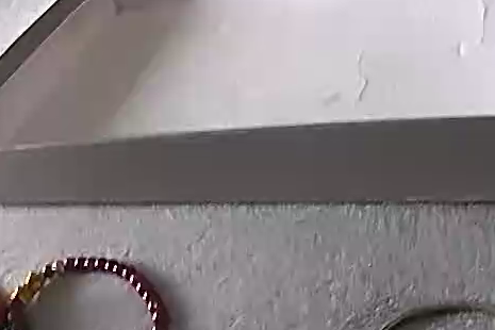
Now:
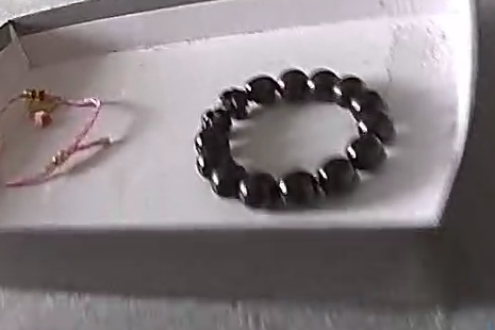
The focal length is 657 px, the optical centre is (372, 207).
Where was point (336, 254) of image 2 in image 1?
[471, 149]
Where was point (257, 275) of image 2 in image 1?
[390, 173]
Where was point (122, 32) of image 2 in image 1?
out of view
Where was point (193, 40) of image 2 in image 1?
out of view
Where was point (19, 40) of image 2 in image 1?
out of view
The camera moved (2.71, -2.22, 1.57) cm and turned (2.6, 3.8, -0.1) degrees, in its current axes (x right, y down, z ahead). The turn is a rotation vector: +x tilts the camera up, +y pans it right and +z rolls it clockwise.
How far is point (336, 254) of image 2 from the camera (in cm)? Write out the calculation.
Match in image 1: (471, 149)
Lens distortion: small
Without the rotation = (471, 149) rotated by (-2.6, -3.8, 0.1) degrees = (427, 179)
Disparity in x = 427 - 336 = 91 px
Pixels from centre = 427 - 372 = 55 px
Depth = (focal length * move right - pixels from centre * move ahead) / disparity = (657 * 2.71 - 55 * 1.57) / 91 = (1780.47 - 86.35) / 91 = 1694.12 / 91 = 18.6 cm
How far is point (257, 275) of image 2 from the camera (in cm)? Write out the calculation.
Match in image 1: (390, 173)
Lens distortion: small
Without the rotation = (390, 173) rotated by (-2.6, -3.8, 0.1) degrees = (346, 203)
Disparity in x = 346 - 257 = 89 px
Pixels from centre = 346 - 372 = -26 px
Depth = (focal length * move right - pixels from centre * move ahead) / disparity = (657 * 2.71 - (-26) * 1.57) / 89 = (1780.47 - (-40.82)) / 89 = 1821.29 / 89 = 20.5 cm
